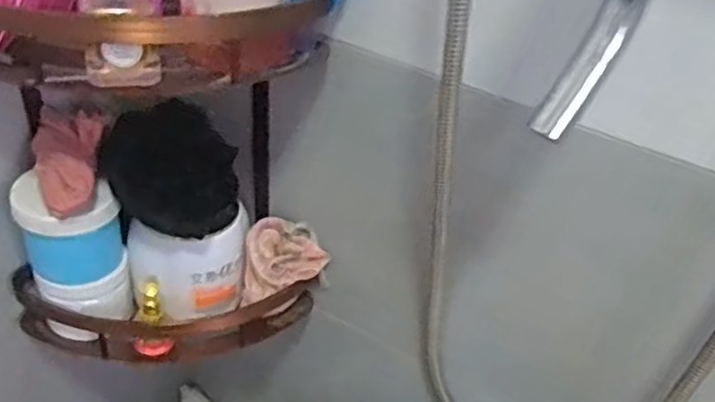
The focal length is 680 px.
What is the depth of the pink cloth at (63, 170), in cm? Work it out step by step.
Edges: (78, 111), (63, 219)
Actual size ≈ 9.1 cm
Apparent size = √((78 − 63)² + (219 − 111)²) = 109 px
Distance from the camera = focal length × actual size ÷ apparent size = 680 × 9.1 ÷ 109 = 56.8 cm
